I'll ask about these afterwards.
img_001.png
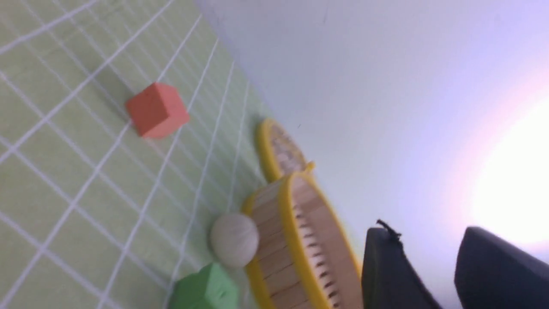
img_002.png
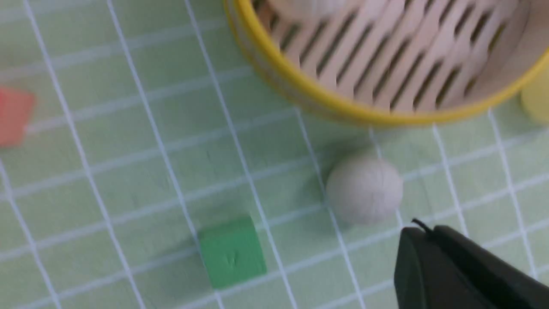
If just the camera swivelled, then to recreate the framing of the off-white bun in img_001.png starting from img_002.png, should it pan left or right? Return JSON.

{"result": "right"}

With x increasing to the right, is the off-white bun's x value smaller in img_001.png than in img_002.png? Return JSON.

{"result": "yes"}

